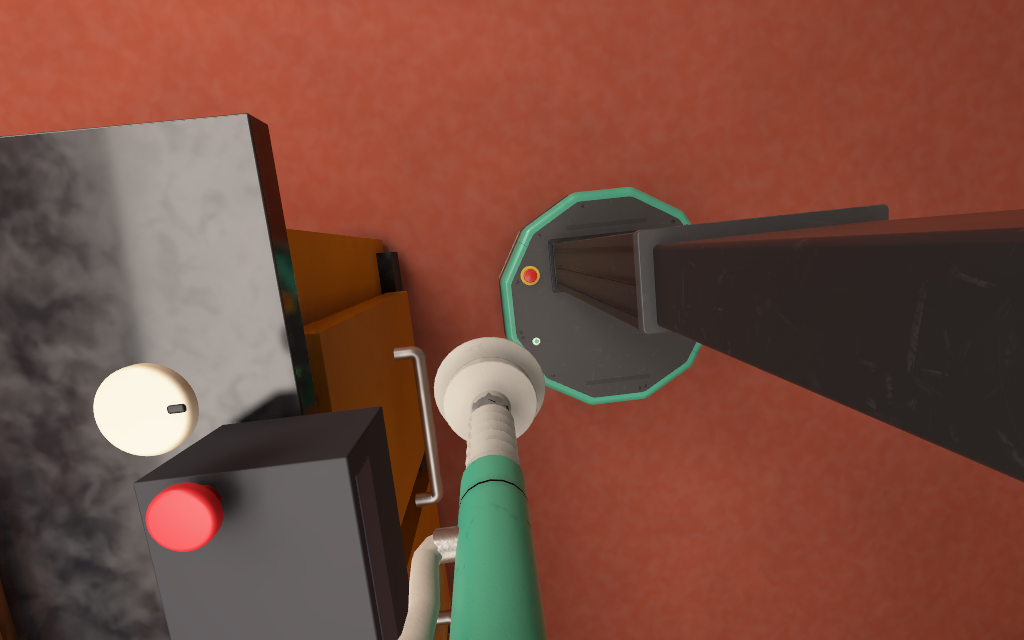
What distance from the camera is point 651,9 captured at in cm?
131.0

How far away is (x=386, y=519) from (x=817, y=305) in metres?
0.393

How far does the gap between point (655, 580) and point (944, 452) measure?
1056mm

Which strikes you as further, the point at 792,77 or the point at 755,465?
the point at 755,465

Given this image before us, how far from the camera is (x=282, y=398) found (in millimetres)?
465

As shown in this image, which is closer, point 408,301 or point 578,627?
point 408,301

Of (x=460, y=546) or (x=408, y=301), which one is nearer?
(x=460, y=546)

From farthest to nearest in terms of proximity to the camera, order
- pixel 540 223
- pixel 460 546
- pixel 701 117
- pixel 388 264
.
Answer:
pixel 701 117 > pixel 388 264 > pixel 540 223 > pixel 460 546

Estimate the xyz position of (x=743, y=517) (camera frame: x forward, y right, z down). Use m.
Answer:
(1.554, 0.772, 0.659)

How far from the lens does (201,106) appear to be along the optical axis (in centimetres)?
128.6

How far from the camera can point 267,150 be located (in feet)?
1.496

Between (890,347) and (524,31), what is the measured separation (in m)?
1.371

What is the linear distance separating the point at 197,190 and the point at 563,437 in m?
1.244

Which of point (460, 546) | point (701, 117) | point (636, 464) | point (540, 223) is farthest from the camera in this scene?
point (636, 464)

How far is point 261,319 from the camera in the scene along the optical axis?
45.3 centimetres

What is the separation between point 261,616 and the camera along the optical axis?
1.208ft

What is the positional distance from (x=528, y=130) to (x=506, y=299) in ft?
1.736

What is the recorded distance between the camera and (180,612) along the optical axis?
36.4 cm

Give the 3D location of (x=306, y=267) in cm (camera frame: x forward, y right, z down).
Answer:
(77.7, -34.3, -8.8)

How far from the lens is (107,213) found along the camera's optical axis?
0.432 meters

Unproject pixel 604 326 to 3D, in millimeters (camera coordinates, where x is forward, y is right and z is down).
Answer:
(1179, 234, 16)

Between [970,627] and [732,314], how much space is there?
7.428 ft

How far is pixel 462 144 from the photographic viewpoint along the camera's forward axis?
4.383ft
